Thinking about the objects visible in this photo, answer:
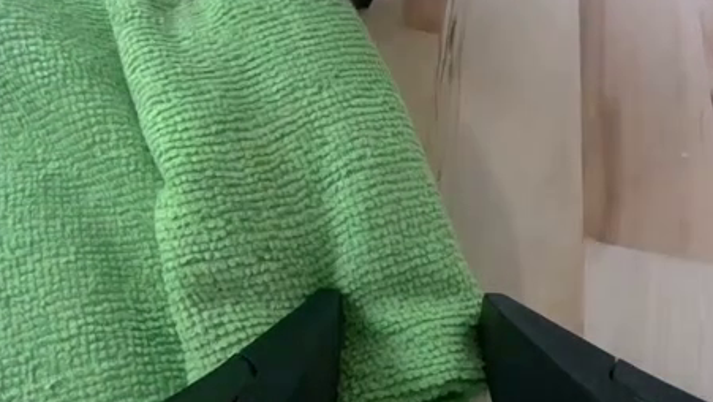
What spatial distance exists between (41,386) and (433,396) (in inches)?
3.01

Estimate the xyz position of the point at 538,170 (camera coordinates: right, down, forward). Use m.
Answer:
(0.051, -0.009, 0.143)

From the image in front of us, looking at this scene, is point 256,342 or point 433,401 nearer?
point 256,342

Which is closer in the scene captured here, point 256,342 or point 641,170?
point 256,342

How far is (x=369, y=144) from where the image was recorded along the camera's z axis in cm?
11.3

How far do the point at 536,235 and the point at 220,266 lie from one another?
82 mm

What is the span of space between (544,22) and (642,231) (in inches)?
2.85

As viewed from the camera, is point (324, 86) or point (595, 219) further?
point (595, 219)

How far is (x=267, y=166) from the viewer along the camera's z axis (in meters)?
0.11

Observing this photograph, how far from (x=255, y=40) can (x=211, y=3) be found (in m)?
0.02

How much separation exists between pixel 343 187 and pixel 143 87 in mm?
52

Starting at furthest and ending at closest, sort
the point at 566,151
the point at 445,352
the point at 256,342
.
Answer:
the point at 566,151
the point at 445,352
the point at 256,342

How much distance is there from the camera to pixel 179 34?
12.7 cm

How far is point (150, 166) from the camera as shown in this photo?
12.0 centimetres

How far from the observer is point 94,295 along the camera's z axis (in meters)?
0.11

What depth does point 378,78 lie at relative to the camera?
121 millimetres

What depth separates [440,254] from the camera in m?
0.11

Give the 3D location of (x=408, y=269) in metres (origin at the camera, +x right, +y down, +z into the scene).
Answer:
(0.011, 0.014, 0.106)

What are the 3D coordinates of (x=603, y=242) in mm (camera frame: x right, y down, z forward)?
(68, 12, 138)

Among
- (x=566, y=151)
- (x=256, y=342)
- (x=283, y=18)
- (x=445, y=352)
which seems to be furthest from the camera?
(x=566, y=151)

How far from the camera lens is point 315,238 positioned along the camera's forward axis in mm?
110

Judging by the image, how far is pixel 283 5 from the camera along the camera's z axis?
0.13m
